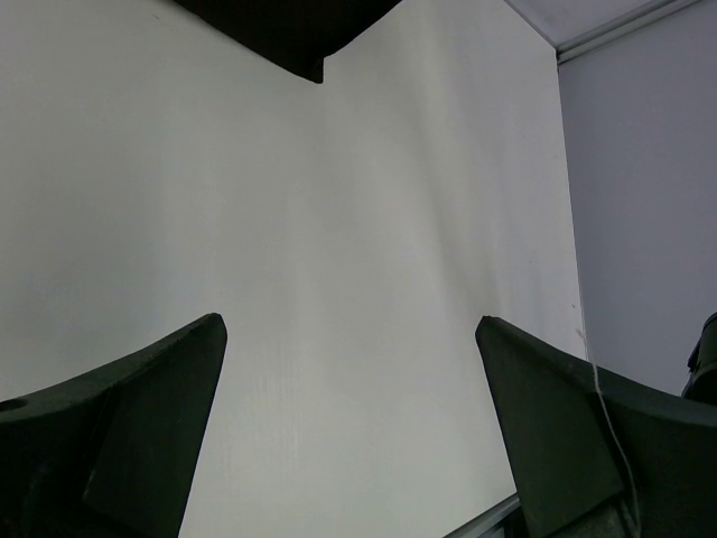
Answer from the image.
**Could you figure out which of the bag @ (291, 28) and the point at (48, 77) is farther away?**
the bag @ (291, 28)

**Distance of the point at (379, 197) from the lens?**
41.9 cm

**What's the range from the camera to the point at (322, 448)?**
34.1 cm

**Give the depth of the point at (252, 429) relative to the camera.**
30.3 cm

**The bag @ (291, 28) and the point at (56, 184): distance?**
19.7 cm

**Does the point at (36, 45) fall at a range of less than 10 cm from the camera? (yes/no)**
no

